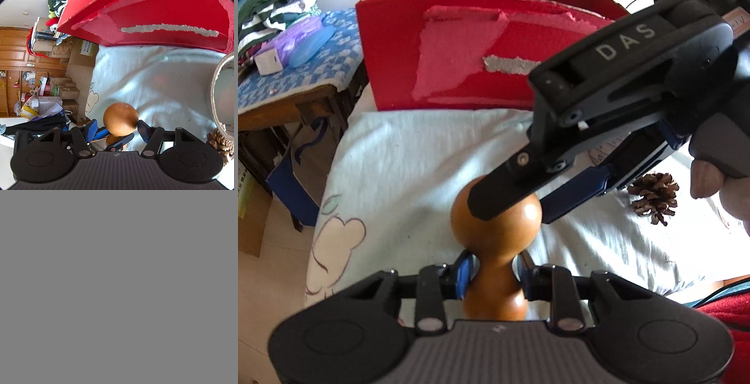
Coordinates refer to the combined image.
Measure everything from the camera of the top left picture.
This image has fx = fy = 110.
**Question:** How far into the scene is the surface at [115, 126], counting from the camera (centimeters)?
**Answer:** 12.3 cm

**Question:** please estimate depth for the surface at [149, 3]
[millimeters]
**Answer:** 61 mm

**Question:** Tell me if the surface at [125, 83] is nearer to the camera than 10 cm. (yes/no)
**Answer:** no

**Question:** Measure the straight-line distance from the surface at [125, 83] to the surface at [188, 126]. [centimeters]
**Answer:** 12.0 cm

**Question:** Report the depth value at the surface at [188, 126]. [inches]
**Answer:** 4.4 in

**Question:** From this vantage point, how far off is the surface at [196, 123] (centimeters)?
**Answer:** 10.4 cm

